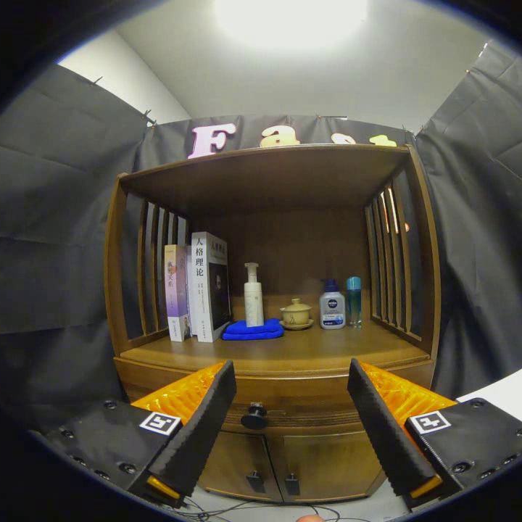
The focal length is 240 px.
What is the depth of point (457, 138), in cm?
94.0
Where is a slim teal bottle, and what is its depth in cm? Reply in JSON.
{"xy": [353, 283], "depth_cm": 56.7}
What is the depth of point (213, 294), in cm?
50.2
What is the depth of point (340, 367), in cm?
32.5
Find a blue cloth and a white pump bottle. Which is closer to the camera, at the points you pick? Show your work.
Blue cloth: pixel (237, 332), depth ≈ 49.0 cm
White pump bottle: pixel (253, 287), depth ≈ 56.1 cm
Compare the depths: 49.0 < 56.1
Answer: blue cloth
